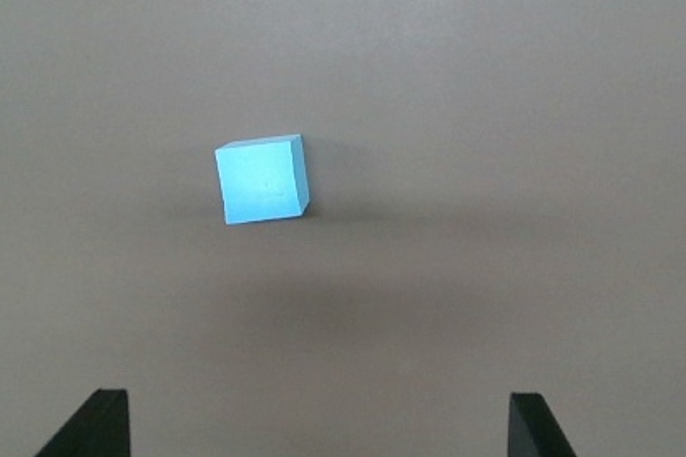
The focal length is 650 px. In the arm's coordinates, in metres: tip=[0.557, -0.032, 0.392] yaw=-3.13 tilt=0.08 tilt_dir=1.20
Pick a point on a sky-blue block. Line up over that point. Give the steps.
Sky-blue block: at (263, 170)
Spot straight below the gripper: (363, 160)
Offset right in the image ≈ -0.077 m
Offset up in the image ≈ 0.003 m
Image right, in the arm's axes = (cos(yaw), sin(yaw)) = (cos(-3.13), sin(-3.13)) = (-1.000, -0.012)
Image up, in the arm's axes = (-sin(yaw), cos(yaw)) = (0.012, -1.000)
Move = offset right × image right + offset up × image up = -0.077 × (-1.000, -0.012) + 0.003 × (0.012, -1.000) = (0.077, -0.002) m
Goal = tip + move = (0.557, -0.032) + (0.077, -0.002) = (0.634, -0.034) m
Distance to move = √(0.077² + (-0.002)²) = 0.077 m
Already lined up (within 0.02 m)? 0.077 ≥ 0.02, so no
